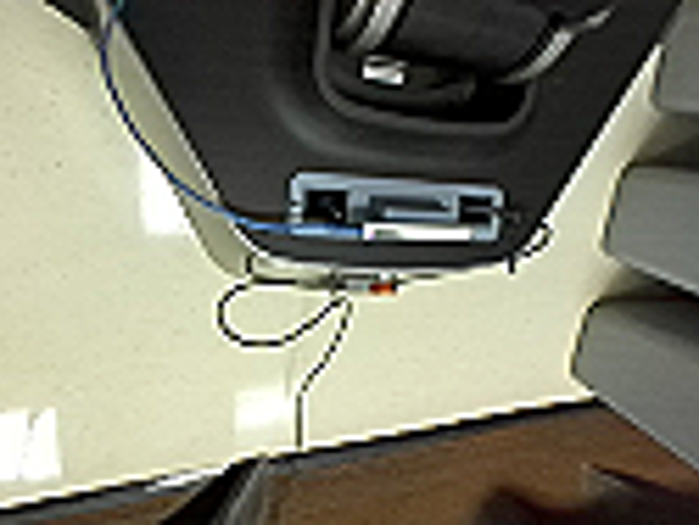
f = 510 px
- Let me know whether the spot at pixel 360,187 is farther from the camera than 100 cm. (yes/no)
- No.
- Pick the nearer of the spot at pixel 64,354 and the spot at pixel 696,136. Tell me briefly.
- That's the spot at pixel 64,354.
- Which is farther out, the spot at pixel 181,471 or the spot at pixel 170,148? Tell me briefly.
- The spot at pixel 181,471, I'd say.
- Calculate the distance from the spot at pixel 360,187 to the spot at pixel 528,53. Answer in centimetres. Tell me briefly.
- Approximately 17.3 cm.
